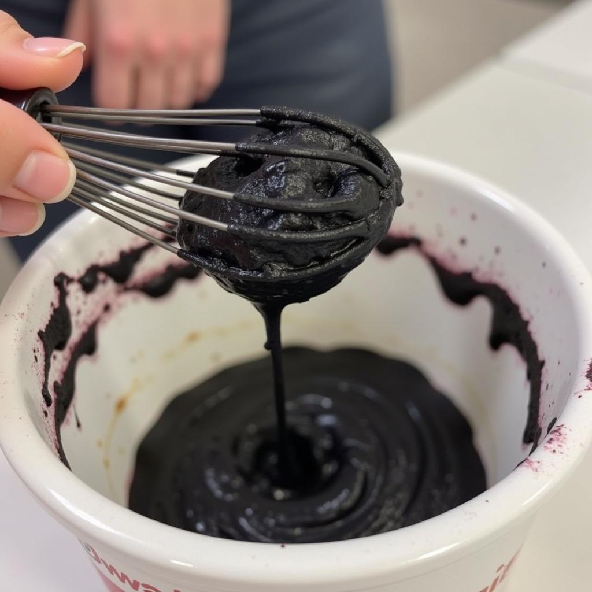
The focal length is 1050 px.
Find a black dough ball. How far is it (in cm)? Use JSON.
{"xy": [280, 184], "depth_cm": 24.1}
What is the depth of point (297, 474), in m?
0.305
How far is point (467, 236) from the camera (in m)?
0.303
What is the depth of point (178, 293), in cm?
32.2
